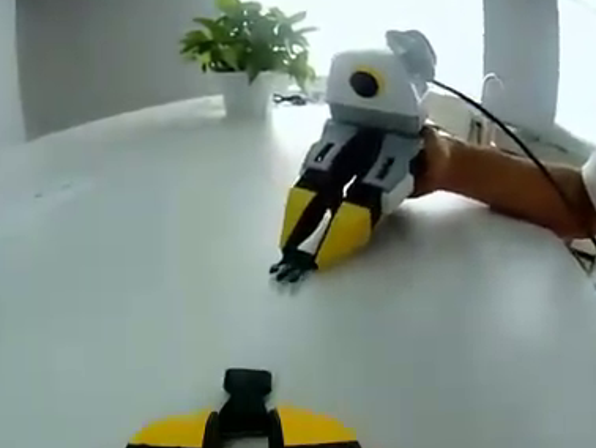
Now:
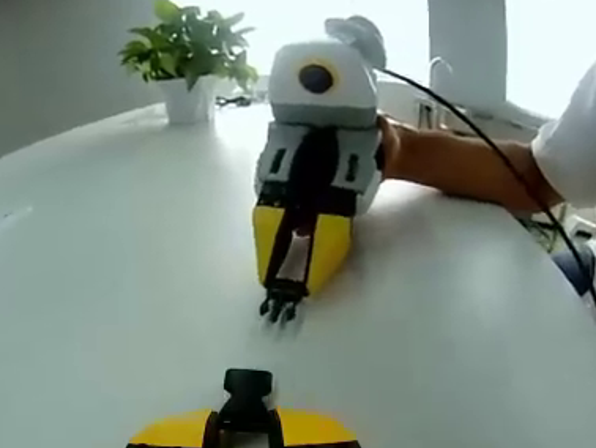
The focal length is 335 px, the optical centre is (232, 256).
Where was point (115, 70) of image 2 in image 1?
[175, 58]
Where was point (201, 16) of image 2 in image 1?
[263, 12]
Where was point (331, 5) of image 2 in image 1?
[390, 14]
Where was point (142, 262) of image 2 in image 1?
[198, 243]
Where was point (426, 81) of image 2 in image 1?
[478, 96]
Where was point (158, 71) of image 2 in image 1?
[218, 63]
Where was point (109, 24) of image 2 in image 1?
[167, 13]
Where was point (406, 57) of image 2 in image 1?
[460, 71]
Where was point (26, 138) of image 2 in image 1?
[77, 117]
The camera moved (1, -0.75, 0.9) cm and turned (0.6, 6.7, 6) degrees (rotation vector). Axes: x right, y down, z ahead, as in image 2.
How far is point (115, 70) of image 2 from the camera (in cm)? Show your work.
Same point in image 1: (175, 58)
Lens distortion: too large to triangulate
Depth by eye ~ 199.3 cm
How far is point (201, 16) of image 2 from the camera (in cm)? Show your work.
Same point in image 1: (263, 12)
Lens distortion: too large to triangulate
Depth by eye ~ 70.9 cm
